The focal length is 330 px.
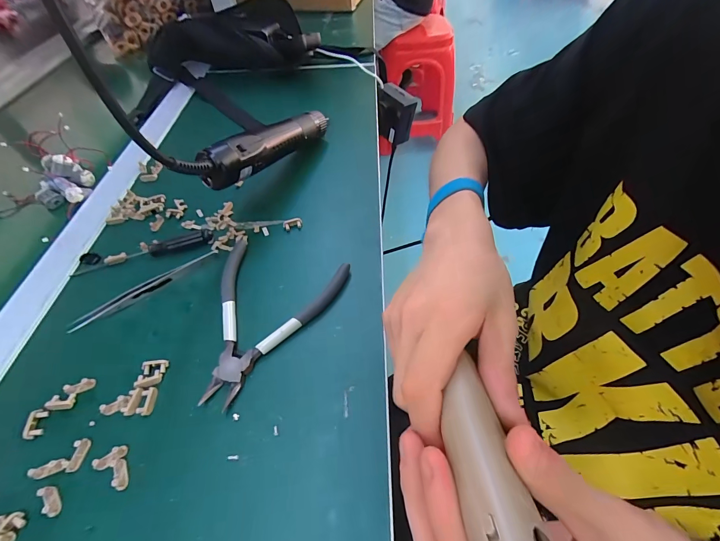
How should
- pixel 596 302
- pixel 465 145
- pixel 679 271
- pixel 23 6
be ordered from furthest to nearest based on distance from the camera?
1. pixel 23 6
2. pixel 465 145
3. pixel 596 302
4. pixel 679 271

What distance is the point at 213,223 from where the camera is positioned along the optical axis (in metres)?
0.354

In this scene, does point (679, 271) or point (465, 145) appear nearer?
point (679, 271)

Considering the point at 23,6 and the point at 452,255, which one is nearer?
the point at 452,255

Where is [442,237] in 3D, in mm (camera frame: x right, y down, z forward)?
(59, -24, 238)

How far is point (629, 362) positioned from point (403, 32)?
1445 millimetres

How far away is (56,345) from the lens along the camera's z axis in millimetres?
273

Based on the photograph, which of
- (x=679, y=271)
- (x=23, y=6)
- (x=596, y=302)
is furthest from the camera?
(x=23, y=6)

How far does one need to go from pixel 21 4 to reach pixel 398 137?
3.799ft

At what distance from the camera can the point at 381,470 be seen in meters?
0.218

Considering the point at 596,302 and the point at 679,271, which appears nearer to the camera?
the point at 679,271

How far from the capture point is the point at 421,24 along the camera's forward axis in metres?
1.342

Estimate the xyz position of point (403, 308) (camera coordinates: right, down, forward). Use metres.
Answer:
(0.025, 0.022, 0.190)

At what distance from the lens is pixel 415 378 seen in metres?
0.157

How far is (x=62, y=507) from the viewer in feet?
0.681

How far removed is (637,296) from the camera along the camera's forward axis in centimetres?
22.5

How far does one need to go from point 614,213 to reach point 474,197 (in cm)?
9.1

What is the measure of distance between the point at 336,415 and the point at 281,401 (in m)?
0.042

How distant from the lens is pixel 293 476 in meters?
0.214

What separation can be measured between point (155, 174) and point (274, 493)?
37.8cm

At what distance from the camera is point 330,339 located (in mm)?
272

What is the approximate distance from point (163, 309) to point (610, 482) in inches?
15.01

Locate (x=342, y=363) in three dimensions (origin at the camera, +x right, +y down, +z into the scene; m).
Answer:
(-0.013, 0.072, 0.260)
